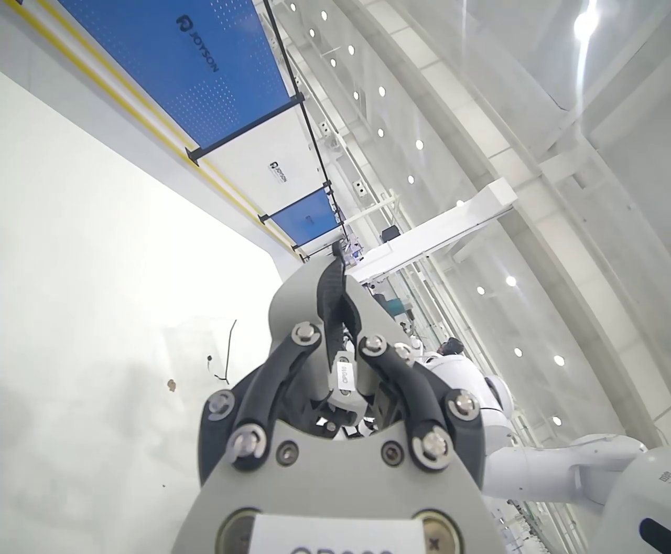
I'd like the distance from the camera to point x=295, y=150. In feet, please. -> 9.3
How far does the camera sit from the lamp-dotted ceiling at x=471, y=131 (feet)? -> 12.0
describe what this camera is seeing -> A tilted wrist view of a grey gripper with black linkages against a bright white surface, with blue and white partition panels, a white robot arm and a high ceiling with lights beyond.
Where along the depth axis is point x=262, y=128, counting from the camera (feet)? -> 7.9
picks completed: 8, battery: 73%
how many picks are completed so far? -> 8 picks
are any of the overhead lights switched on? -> yes, many are lit
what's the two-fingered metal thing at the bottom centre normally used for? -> gripping and picking up objects
